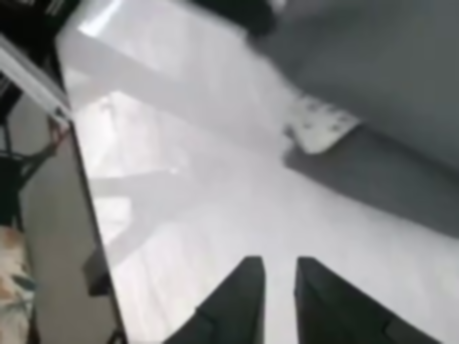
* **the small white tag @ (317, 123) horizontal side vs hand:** right
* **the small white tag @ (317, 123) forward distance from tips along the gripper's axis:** 6 inches
